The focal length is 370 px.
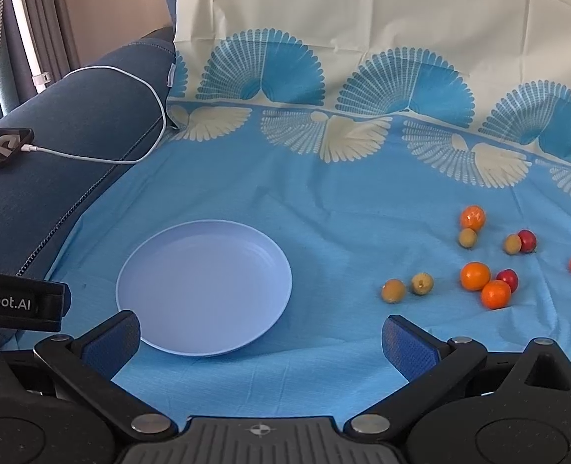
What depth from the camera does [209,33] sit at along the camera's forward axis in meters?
0.64

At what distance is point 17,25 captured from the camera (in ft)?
2.01

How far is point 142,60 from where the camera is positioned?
628 mm

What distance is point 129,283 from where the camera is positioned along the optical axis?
0.39m

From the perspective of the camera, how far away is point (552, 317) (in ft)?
1.18

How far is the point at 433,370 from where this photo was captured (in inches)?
3.01

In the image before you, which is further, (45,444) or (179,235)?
(179,235)

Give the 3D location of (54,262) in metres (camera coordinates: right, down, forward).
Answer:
(-0.305, 0.041, 0.426)

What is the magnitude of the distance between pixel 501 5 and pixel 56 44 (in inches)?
43.78

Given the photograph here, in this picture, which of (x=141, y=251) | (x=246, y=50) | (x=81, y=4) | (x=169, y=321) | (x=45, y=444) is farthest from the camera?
(x=81, y=4)

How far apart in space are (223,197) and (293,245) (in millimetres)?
135

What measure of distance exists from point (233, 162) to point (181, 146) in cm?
11.8

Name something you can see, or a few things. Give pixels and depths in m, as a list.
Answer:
- empty pale-blue plate (204, 286): 0.409 m
- blue sheet (315, 202): 0.527 m

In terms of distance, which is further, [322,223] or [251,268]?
[322,223]

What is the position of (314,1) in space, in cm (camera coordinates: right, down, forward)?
(5.9, -42.3, 59.2)

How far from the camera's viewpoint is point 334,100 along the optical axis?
680mm

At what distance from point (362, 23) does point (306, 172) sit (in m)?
0.31

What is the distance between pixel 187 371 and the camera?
328mm
